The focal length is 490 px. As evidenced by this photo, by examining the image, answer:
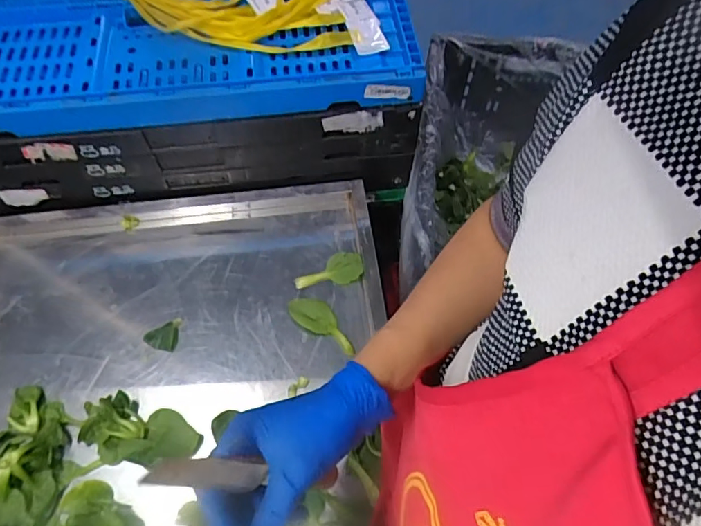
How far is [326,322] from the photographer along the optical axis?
595 mm

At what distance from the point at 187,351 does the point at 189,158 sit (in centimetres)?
23.7

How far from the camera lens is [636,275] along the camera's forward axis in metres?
0.190

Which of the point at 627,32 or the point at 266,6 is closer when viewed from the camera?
the point at 627,32

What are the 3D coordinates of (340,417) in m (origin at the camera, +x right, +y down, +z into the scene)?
(-0.007, 0.109, 0.343)

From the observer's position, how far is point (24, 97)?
0.536 m

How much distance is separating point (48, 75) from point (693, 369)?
657 millimetres

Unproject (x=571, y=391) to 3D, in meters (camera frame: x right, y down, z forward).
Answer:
(0.088, 0.051, 0.196)

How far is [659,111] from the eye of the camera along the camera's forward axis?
194 millimetres

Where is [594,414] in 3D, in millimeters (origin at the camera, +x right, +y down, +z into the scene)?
(93, 58, 187)

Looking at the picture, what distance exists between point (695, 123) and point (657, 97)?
21 millimetres

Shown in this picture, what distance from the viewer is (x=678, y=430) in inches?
6.77

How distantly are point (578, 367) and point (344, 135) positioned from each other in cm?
46.9

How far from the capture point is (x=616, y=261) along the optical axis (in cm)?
19.7

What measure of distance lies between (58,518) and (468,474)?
43.2 centimetres

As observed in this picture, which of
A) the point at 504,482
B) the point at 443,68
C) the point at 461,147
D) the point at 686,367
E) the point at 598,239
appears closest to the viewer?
the point at 686,367

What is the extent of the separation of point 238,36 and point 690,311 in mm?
546

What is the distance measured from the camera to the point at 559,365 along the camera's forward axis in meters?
0.200

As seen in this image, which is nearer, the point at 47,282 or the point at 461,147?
the point at 47,282

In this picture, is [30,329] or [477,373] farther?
[30,329]

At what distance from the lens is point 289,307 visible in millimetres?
602

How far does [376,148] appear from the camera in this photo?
0.629 m

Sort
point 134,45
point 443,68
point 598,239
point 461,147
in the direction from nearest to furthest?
point 598,239 → point 134,45 → point 443,68 → point 461,147
